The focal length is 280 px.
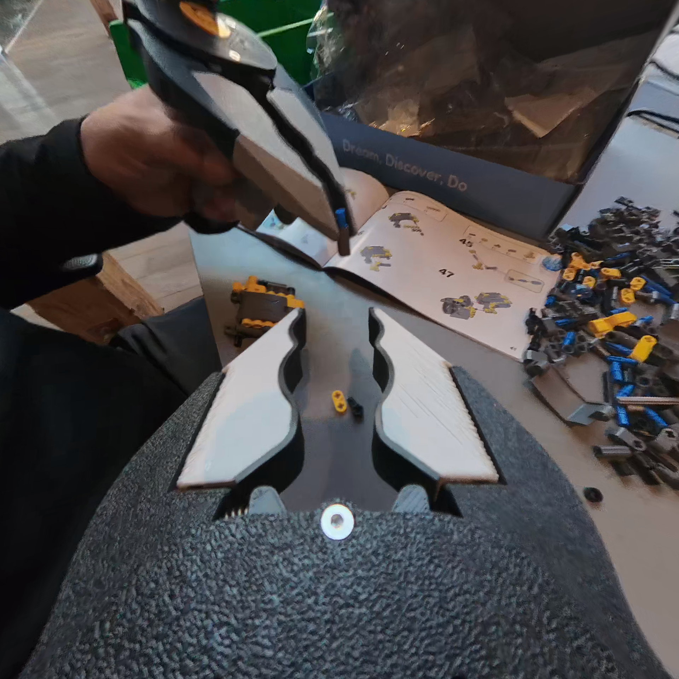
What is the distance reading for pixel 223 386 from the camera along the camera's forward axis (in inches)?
3.43

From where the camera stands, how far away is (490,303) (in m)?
0.24

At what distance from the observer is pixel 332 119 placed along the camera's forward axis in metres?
0.31

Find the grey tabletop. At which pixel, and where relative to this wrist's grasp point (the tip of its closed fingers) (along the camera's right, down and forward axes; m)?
[330,294], offset (-0.007, -0.026, 0.101)

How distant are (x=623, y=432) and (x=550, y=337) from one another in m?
0.07

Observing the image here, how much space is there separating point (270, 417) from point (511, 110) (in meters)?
0.30

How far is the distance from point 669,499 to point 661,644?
0.229ft

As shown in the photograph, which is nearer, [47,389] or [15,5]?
[47,389]

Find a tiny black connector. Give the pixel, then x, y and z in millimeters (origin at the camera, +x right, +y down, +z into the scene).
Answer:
(355, 406), at (11, 46, 195)

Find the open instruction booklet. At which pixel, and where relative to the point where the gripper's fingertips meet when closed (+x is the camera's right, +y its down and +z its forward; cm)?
(441, 264), offset (9.2, -5.4, 10.5)

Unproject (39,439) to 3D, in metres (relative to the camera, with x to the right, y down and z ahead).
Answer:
(-0.168, 0.056, 0.160)

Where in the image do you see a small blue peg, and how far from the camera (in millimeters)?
[341, 216], 147 millimeters

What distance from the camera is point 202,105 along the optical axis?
128 millimetres

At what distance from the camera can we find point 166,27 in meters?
0.14

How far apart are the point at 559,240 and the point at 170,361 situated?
0.41 metres

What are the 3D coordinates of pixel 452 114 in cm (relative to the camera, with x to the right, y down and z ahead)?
(10.9, -21.8, 27.6)

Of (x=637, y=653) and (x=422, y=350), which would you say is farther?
(x=422, y=350)

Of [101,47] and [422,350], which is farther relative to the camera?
[101,47]

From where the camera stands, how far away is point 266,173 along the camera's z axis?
0.14m

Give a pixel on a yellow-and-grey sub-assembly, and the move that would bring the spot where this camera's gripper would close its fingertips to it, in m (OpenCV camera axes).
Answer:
[262,305], offset (-0.060, -0.013, 0.073)

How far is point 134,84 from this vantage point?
0.41m

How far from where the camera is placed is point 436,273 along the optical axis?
0.25 metres
